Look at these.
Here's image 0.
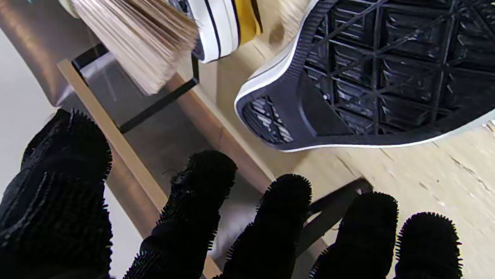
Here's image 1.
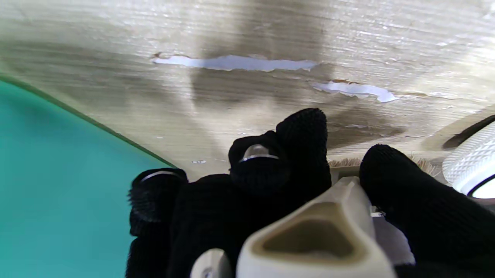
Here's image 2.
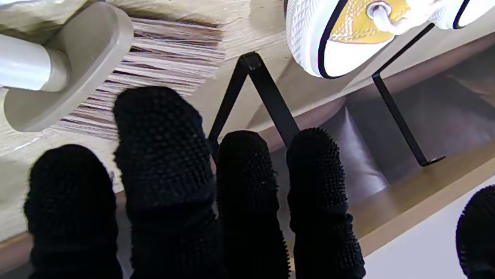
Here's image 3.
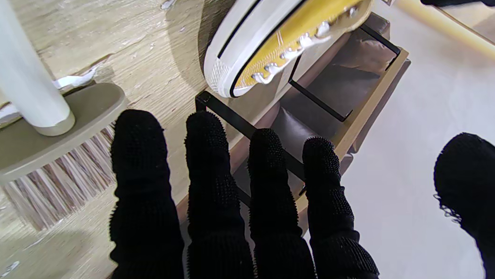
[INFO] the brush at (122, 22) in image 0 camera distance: 15.3 cm
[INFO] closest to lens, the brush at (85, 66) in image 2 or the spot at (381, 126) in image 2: the brush at (85, 66) in image 2
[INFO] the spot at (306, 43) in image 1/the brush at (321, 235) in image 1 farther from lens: the spot at (306, 43) in image 1
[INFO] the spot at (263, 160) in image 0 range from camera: 54.5 cm
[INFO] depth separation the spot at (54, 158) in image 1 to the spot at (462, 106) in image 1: 2.4 cm
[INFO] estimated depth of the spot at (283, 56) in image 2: 31.0 cm
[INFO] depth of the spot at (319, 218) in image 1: 5.3 cm
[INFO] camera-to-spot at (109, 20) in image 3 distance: 15.1 cm
